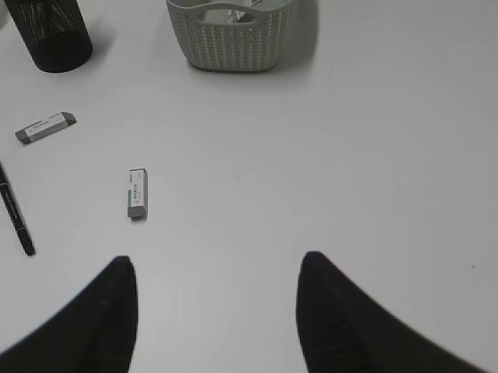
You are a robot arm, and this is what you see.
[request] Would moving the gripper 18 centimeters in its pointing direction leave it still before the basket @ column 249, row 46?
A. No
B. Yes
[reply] B. Yes
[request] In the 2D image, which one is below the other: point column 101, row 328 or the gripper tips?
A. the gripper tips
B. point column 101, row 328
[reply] B. point column 101, row 328
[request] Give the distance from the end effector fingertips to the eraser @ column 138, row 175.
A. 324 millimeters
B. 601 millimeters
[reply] A. 324 millimeters
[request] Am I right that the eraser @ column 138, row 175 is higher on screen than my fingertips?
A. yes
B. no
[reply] A. yes
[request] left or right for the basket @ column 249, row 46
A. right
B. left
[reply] A. right
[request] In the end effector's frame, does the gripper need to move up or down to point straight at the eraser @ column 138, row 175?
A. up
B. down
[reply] B. down
